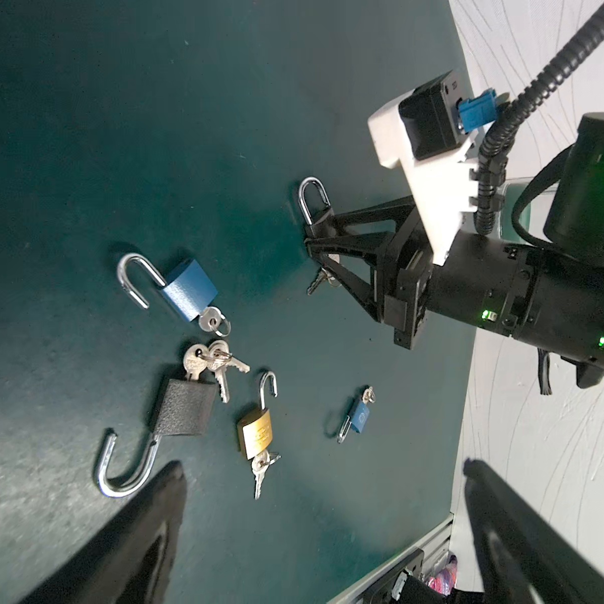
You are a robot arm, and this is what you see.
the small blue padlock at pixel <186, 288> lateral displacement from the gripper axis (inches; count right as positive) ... -2.8
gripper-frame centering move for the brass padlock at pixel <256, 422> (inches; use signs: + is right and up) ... -1.7, -3.8
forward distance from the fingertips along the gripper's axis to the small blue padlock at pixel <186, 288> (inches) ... 4.1
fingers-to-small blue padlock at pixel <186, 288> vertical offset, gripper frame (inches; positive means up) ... 0.2
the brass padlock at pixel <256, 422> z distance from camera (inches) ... 9.3
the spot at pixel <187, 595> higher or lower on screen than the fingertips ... lower
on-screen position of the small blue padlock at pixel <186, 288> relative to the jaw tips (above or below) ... above
